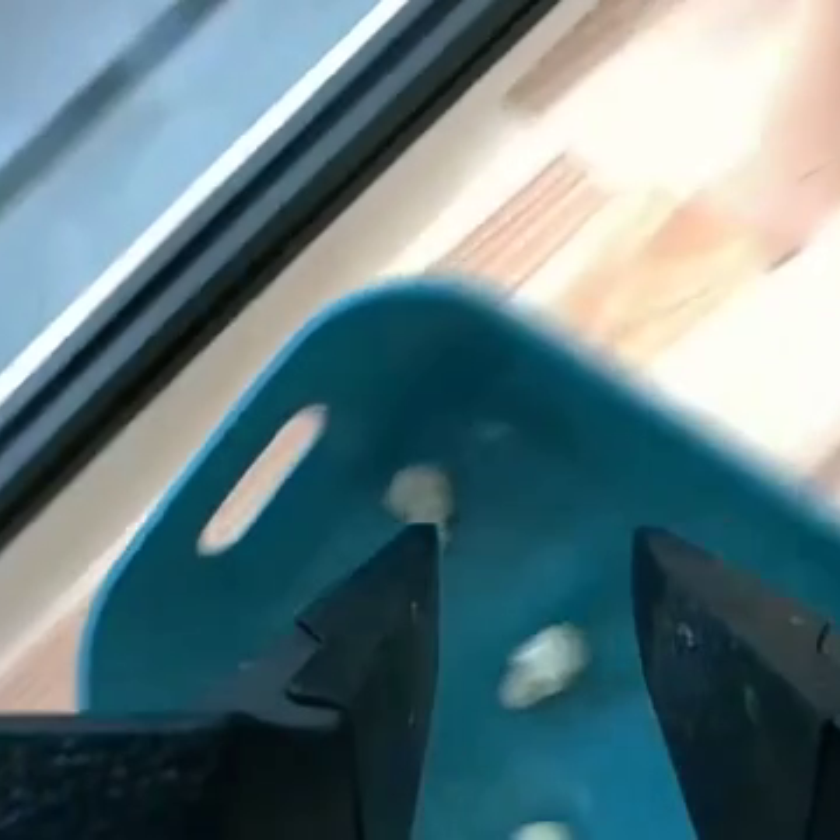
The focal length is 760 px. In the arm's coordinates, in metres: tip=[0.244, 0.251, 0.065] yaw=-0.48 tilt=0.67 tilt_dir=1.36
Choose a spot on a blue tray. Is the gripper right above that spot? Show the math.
Blue tray: pixel (449, 386)
Spot straight below the gripper: (575, 593)
Gap right in the picture ~ -0.023 m
Gap up in the picture ~ 0.042 m
Picture right, in the arm's axes = (cos(yaw), sin(yaw)) = (cos(-0.48), sin(-0.48)) = (0.887, -0.462)
Picture up, in the arm's axes = (-sin(yaw), cos(yaw)) = (0.462, 0.887)
Move = gap right * picture right + gap up * picture up = -0.023 * (0.887, -0.462) + 0.042 * (0.462, 0.887) = (-0.001, 0.048) m
New position = tip + move = (0.244, 0.251) + (-0.001, 0.048) = (0.243, 0.299) m
Length of the move = sqrt((-0.001)**2 + 0.048**2) = 0.048 m
Lined up (within 0.02 m)? 0.048 >= 0.02, so no
